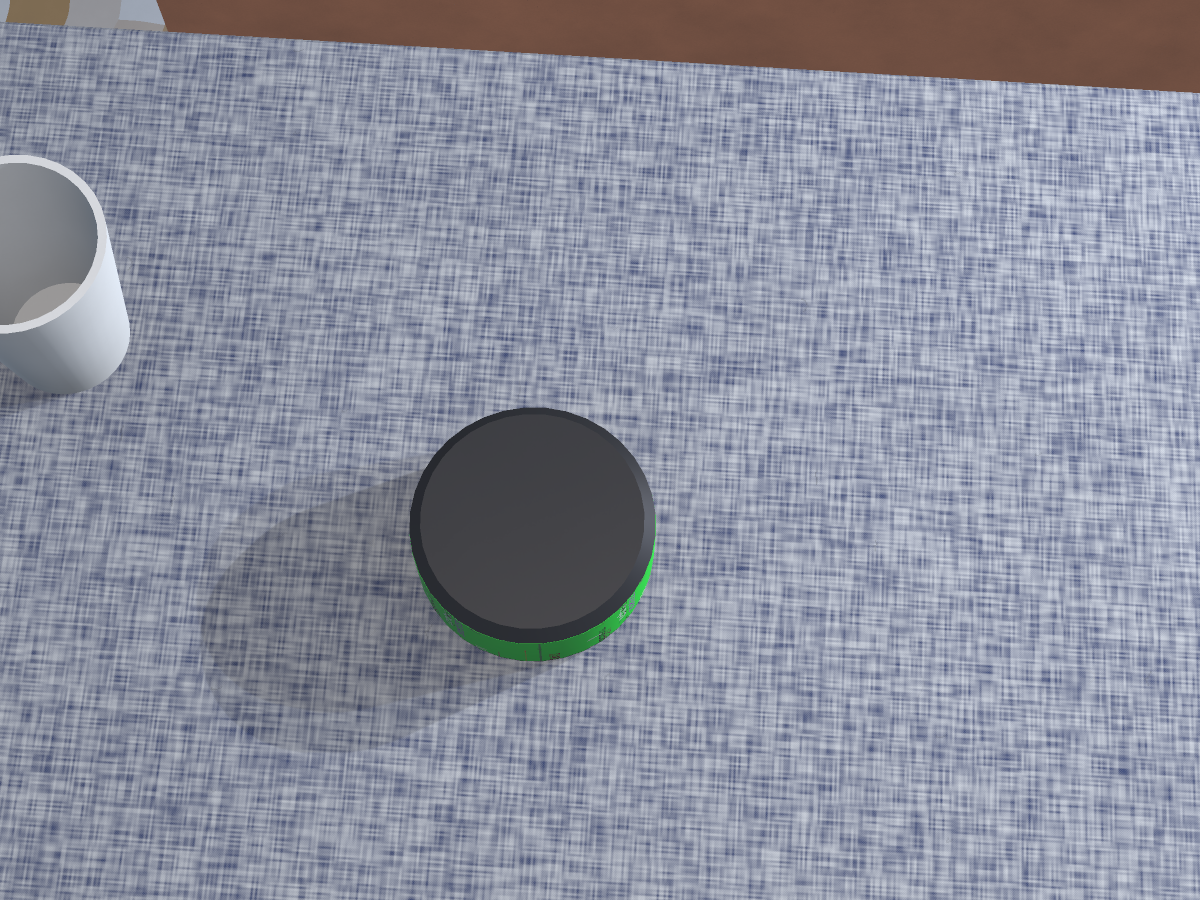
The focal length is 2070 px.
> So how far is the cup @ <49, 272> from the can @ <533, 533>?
21.1 cm
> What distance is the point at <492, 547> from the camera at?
70.6 cm
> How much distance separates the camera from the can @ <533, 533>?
70.7 cm
